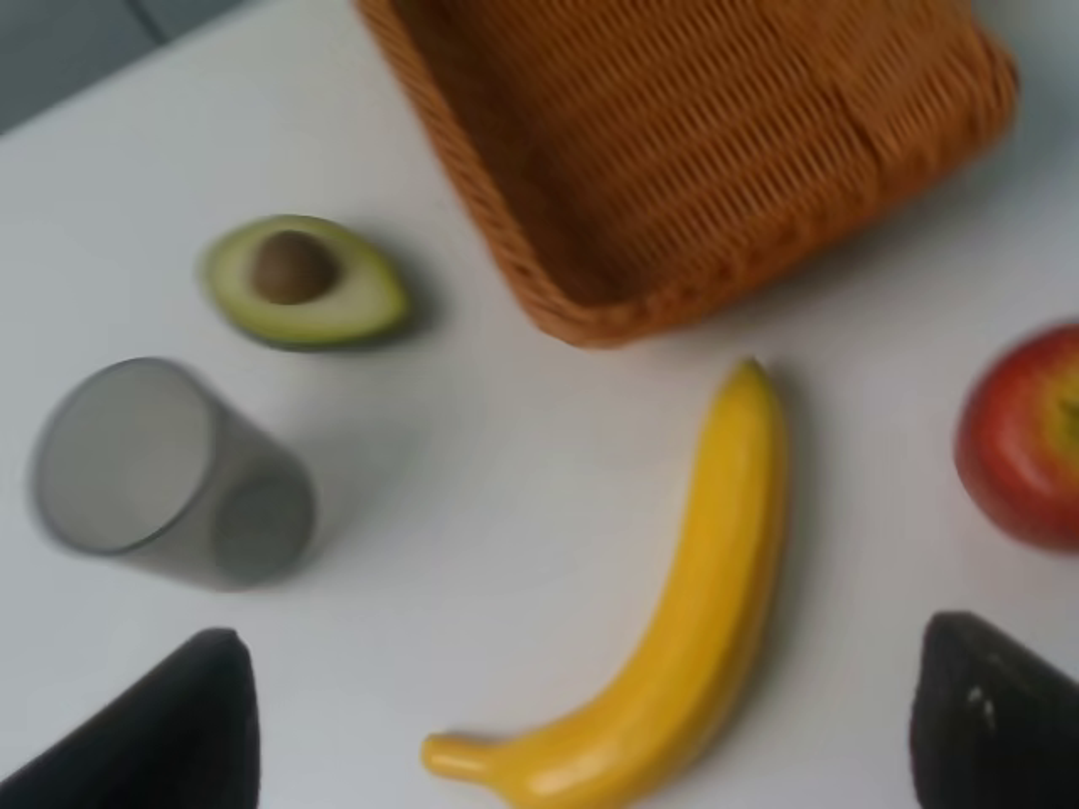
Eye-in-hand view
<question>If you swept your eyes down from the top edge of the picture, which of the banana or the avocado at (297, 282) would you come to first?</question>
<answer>the avocado</answer>
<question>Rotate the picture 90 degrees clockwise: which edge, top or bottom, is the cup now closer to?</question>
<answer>top</answer>
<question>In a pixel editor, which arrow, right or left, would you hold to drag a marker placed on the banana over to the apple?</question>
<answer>right</answer>
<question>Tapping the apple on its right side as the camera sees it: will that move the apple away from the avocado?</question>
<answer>no</answer>
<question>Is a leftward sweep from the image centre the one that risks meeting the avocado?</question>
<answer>yes</answer>
